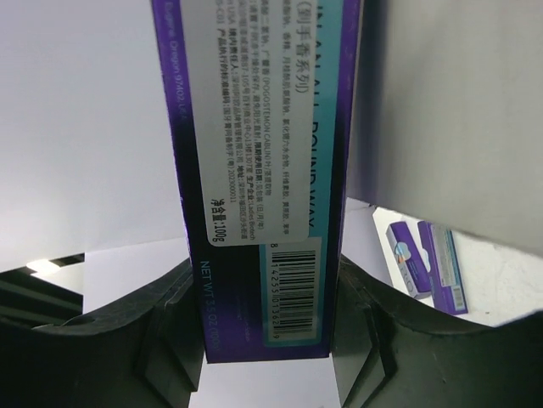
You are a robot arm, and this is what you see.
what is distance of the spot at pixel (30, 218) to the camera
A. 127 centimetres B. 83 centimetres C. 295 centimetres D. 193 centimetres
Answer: B. 83 centimetres
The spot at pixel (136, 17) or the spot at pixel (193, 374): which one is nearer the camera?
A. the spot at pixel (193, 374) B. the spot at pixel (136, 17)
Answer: A. the spot at pixel (193, 374)
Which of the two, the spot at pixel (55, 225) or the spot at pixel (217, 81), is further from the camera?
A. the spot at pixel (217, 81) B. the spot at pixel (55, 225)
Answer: B. the spot at pixel (55, 225)
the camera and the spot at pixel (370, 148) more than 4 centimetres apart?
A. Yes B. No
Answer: A. Yes
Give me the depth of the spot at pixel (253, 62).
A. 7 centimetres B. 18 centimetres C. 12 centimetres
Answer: A. 7 centimetres
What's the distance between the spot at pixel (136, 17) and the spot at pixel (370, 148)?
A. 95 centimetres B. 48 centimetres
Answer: B. 48 centimetres
